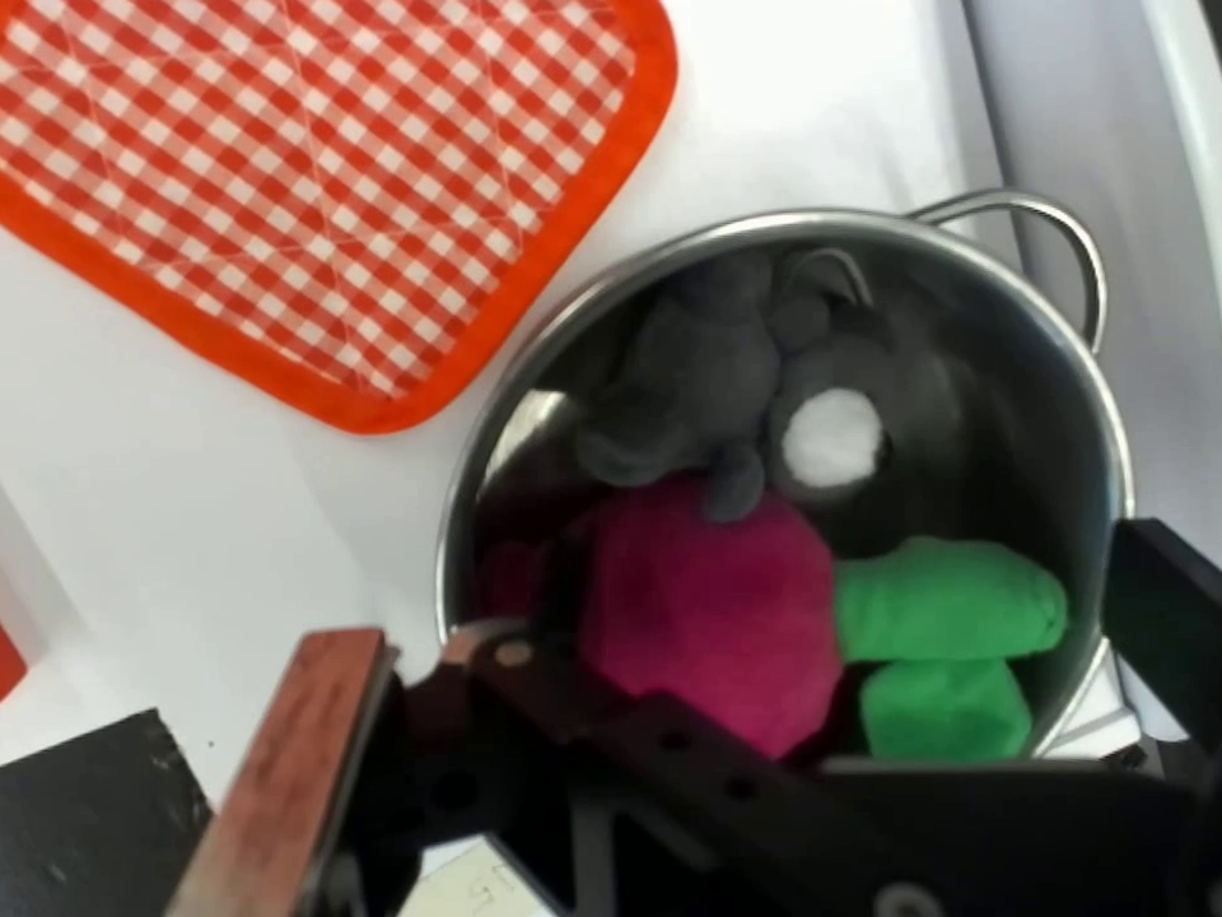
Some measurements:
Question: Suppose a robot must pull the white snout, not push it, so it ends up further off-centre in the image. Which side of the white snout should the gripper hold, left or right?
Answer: Right

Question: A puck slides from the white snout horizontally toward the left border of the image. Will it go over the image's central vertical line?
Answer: Yes

